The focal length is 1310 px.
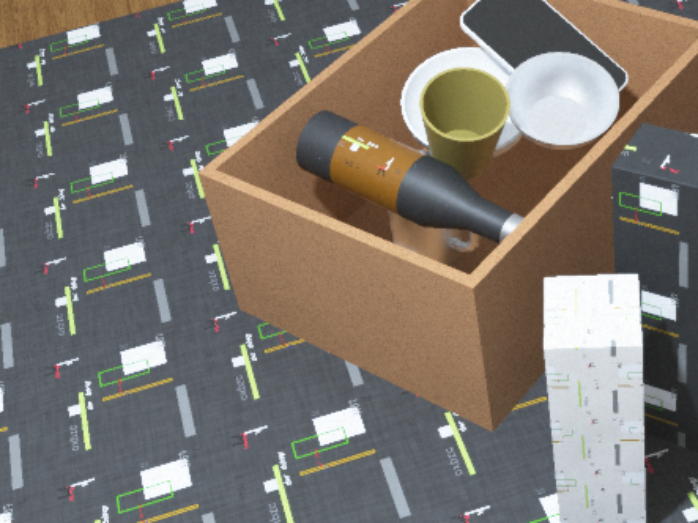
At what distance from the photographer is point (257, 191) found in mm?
1134

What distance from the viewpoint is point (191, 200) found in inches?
55.91

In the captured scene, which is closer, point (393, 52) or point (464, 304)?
point (464, 304)

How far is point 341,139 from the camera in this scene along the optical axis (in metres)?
1.186

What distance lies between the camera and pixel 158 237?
1.383m

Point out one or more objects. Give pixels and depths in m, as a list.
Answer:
- cup [464,115]: 1.198 m
- box [596,402]: 0.913 m
- bottle [397,178]: 1.152 m

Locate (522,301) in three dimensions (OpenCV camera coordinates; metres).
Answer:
(0.142, 0.033, 1.074)

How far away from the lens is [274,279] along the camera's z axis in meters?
1.197

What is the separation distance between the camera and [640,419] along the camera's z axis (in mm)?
920

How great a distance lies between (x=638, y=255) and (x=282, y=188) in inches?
16.18

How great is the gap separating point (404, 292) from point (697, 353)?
239 millimetres

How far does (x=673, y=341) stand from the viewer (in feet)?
3.252

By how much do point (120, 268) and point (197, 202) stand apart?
11.8 cm

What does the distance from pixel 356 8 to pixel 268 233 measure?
58.9cm

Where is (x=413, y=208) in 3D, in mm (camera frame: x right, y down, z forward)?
(57, -46, 1148)

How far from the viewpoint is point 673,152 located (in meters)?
0.911

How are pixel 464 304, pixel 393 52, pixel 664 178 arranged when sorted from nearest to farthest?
pixel 664 178, pixel 464 304, pixel 393 52
